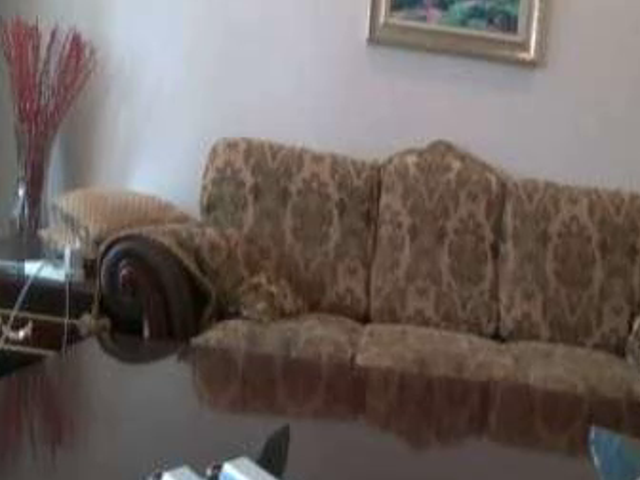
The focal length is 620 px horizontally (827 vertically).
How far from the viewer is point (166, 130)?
3055mm

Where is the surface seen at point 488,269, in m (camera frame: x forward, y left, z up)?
(2.535, -0.712, -0.091)

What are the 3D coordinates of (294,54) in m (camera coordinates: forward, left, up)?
(2.955, 0.109, 0.656)

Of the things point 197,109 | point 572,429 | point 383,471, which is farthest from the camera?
point 197,109

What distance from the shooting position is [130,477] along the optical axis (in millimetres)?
976

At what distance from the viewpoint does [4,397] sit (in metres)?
1.231

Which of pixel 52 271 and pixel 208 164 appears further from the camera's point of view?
pixel 208 164

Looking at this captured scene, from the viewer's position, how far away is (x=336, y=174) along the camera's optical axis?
8.712ft

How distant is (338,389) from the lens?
58.16 inches

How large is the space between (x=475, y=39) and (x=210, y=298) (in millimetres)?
1523

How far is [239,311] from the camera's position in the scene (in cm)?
222.9

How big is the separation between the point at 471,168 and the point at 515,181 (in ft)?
0.638

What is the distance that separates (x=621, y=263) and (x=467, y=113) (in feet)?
2.848

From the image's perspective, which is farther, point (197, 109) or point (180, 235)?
point (197, 109)

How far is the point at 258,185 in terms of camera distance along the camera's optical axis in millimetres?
2675

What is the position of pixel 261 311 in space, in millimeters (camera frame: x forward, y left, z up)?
(2209, 192, -185)

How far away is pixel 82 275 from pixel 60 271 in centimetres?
7.3

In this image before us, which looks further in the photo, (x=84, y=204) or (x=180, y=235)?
(x=84, y=204)

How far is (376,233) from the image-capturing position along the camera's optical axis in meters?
2.624

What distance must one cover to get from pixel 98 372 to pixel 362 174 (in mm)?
1472

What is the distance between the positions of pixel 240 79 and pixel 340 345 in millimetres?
1313

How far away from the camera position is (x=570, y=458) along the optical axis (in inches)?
46.06

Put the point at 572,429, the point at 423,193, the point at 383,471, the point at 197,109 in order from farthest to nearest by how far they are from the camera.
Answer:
the point at 197,109 > the point at 423,193 > the point at 572,429 > the point at 383,471
